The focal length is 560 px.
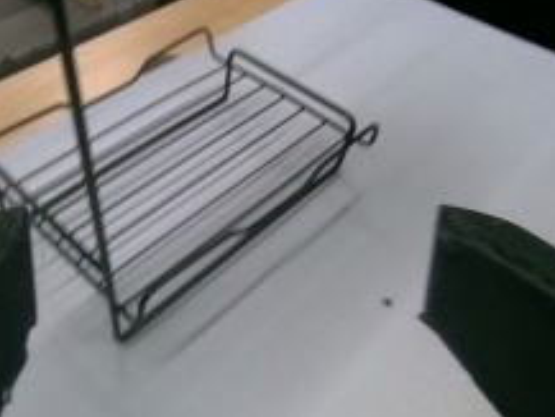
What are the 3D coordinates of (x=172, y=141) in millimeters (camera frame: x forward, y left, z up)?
(393, 76, 48)

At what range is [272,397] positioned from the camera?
0.913 ft

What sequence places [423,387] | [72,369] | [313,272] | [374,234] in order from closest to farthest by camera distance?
[72,369] → [423,387] → [313,272] → [374,234]

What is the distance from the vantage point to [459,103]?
1.544 ft

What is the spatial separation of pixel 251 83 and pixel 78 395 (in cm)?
28.5

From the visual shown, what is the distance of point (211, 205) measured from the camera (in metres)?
0.357

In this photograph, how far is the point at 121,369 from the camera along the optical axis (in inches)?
10.72

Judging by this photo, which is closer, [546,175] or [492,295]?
[492,295]

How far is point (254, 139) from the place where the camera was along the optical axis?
408mm

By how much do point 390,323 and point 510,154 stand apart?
186 millimetres

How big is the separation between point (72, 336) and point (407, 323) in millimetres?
182

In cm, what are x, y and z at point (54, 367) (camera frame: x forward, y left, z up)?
(26.7, 11.3, -8.1)

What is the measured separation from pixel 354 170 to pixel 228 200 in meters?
0.094

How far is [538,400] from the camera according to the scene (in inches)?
3.14

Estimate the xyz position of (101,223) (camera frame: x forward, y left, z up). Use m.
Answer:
(0.205, 0.068, -0.006)

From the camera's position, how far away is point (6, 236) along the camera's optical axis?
79mm

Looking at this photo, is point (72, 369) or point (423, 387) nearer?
point (72, 369)

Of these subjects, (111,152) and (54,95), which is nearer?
(111,152)

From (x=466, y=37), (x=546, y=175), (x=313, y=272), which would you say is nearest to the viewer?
(x=313, y=272)

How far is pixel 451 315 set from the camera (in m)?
0.094

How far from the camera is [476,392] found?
30.1 centimetres

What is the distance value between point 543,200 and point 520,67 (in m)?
0.165

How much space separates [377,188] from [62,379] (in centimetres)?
23.6
